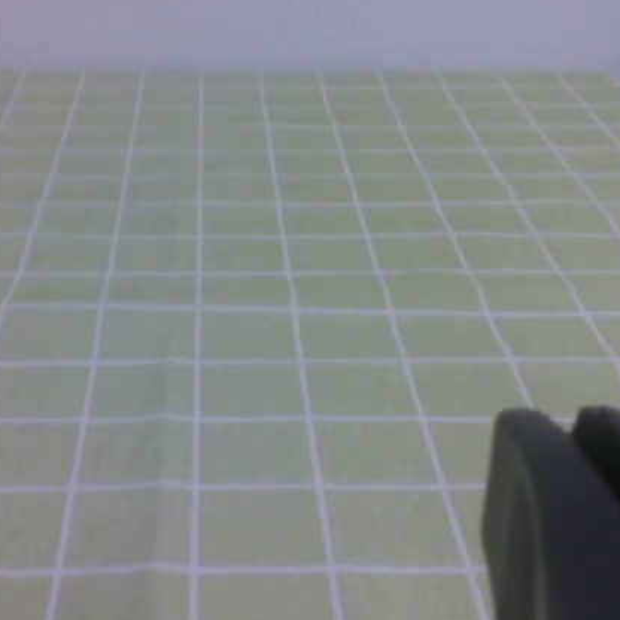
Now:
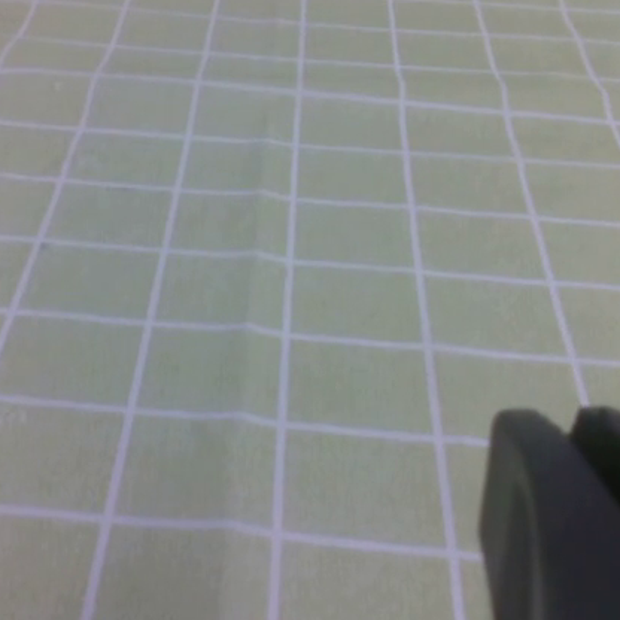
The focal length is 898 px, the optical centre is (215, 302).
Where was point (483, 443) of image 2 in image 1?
out of view
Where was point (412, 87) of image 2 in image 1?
[302, 292]
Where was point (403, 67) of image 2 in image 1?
[294, 274]
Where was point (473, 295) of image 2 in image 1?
[372, 507]
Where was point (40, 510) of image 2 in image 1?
out of view
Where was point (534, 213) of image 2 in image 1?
[423, 414]
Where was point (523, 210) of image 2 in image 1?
[413, 412]
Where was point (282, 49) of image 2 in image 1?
[181, 264]
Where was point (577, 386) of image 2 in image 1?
[475, 597]
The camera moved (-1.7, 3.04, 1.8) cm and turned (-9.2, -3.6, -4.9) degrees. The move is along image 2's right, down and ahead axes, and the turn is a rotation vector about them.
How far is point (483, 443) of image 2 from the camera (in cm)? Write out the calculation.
Match in image 1: out of view, so can't triangulate
Depth by eye ≈ 27.2 cm
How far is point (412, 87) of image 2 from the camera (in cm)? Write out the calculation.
Match in image 1: (302, 292)
Lens distortion: small
Without the rotation = (302, 292) rotated by (9.2, 3.6, 4.9) degrees = (368, 156)
Shift in y = 156 − 87 = 69 px
Pixels from centre = 156 − 302 = -146 px
Depth = (focal length × move down − pixels from centre × move ahead) ÷ shift = (898 × 3.04 − (-146) × 1.8) ÷ 69 = (2729.92 − (-262.8)) ÷ 69 = 2992.72 ÷ 69 = 43.4 cm
